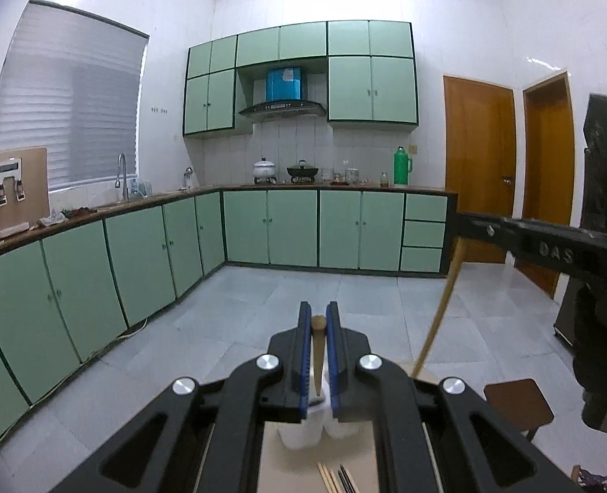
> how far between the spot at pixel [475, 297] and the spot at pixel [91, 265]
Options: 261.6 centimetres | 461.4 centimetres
261.6 centimetres
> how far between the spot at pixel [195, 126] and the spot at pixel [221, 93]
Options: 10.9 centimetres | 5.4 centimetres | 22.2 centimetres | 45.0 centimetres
45.0 centimetres
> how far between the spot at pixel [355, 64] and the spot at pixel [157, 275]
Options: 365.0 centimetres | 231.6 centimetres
231.6 centimetres
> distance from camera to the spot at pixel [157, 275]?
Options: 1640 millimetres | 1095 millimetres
1640 millimetres
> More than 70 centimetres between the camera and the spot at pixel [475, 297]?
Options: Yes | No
Yes
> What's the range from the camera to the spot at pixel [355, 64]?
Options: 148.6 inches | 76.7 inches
76.7 inches
